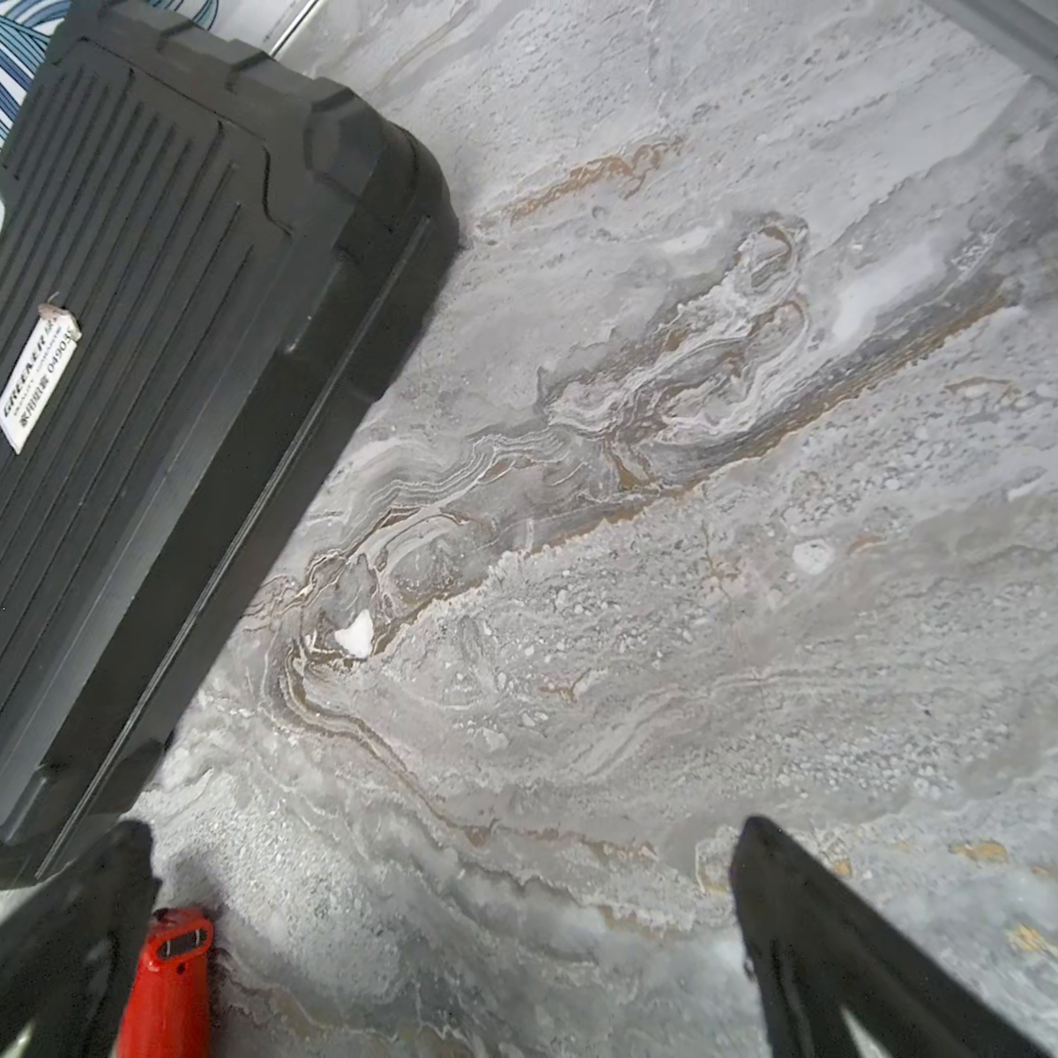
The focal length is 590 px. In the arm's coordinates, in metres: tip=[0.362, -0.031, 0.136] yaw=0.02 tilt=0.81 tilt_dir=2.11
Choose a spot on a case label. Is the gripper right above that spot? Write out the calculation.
Case label: pixel (53, 343)
Where the gripper would land: (621, 751)
Offset right in the picture ≈ -0.236 m
Offset up in the picture ≈ 0.162 m
Picture right, in the arm's axes = (cos(yaw), sin(yaw)) = (cos(0.02), sin(0.02)) = (1.000, 0.020)
Picture up, in the arm's axes = (-sin(yaw), cos(yaw)) = (-0.020, 1.000)
Move = offset right × picture right + offset up × picture up = -0.236 × (1.000, 0.020) + 0.162 × (-0.020, 1.000) = (-0.239, 0.157) m
New position = tip + move = (0.362, -0.031) + (-0.239, 0.157) = (0.123, 0.126) m
Distance to move = √((-0.239)² + 0.157²) = 0.286 m
Lined up (within 0.02 m)? 0.286 ≥ 0.02, so no
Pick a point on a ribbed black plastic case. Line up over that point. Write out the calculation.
Ribbed black plastic case: pixel (229, 218)
Where the gripper would land: (621, 751)
Offset right in the picture ≈ -0.119 m
Offset up in the picture ≈ 0.181 m
Picture right, in the arm's axes = (cos(yaw), sin(yaw)) = (cos(0.02), sin(0.02)) = (1.000, 0.020)
Picture up, in the arm's axes = (-sin(yaw), cos(yaw)) = (-0.020, 1.000)
Move = offset right × picture right + offset up × picture up = -0.119 × (1.000, 0.020) + 0.181 × (-0.020, 1.000) = (-0.123, 0.179) m
New position = tip + move = (0.362, -0.031) + (-0.123, 0.179) = (0.239, 0.148) m
Distance to move = √((-0.123)² + 0.179²) = 0.217 m
Already lined up (within 0.02 m)? 0.217 ≥ 0.02, so no
